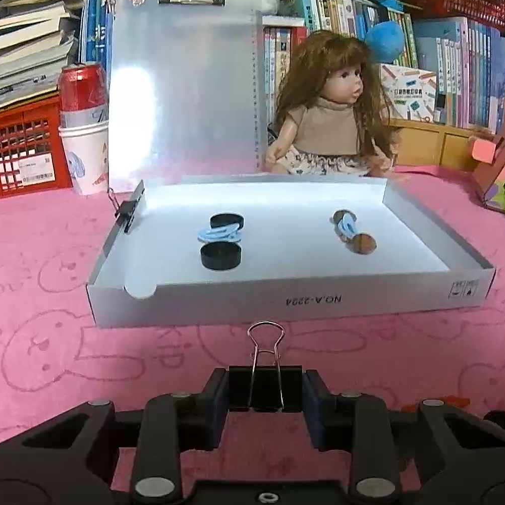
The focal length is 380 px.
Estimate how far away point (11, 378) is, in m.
0.194
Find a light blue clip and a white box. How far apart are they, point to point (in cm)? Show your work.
Light blue clip: at (223, 234), depth ≈ 33.8 cm
White box: at (296, 280), depth ≈ 23.7 cm
Offset across the image ≈ 7.2 cm
Depth offset = 33.8 − 23.7 = 10.1 cm
Straight-line distance = √(offset across the image² + depth offset²) = √(7.2² + 10.1²) = 12.4 cm
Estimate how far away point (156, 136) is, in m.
0.471
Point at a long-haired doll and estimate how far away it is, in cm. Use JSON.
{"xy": [333, 107], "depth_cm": 48.4}
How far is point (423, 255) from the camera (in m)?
0.346
